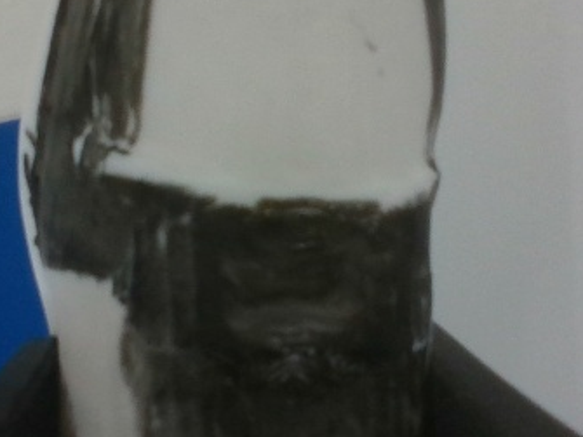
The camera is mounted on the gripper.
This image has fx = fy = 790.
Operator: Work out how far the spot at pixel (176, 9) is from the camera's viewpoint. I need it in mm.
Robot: 85
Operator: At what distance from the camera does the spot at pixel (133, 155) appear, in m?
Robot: 0.087
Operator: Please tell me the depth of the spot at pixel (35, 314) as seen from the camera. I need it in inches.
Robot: 10.6
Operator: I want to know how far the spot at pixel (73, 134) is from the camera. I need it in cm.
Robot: 9.1
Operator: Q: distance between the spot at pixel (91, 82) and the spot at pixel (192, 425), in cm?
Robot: 4.0
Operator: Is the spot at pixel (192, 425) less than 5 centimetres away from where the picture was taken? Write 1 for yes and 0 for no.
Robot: 0
